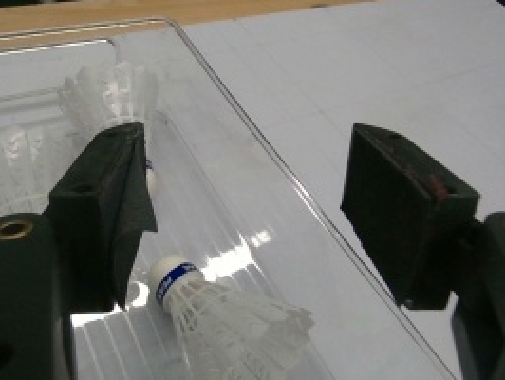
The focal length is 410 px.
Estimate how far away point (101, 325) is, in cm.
20.5
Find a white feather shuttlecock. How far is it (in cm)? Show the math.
Location: (109, 97)
Endpoints: (59, 94), (155, 106)
Size in the image = sqrt((155 - 59)^2 + (106 - 94)^2) = 97 px
True size: about 5.7 cm
Distance from the camera = focal length * true size / size in the image = 410 * 5.7 / 97 = 24.1 cm
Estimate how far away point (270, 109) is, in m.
0.339
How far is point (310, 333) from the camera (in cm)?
22.2
